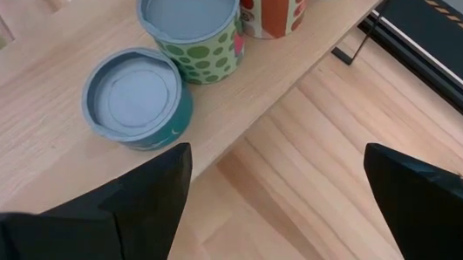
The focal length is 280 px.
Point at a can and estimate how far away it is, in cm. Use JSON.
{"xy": [137, 97], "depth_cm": 18.6}
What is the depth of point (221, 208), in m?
0.320
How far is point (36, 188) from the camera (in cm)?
19.3
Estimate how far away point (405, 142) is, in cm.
34.2
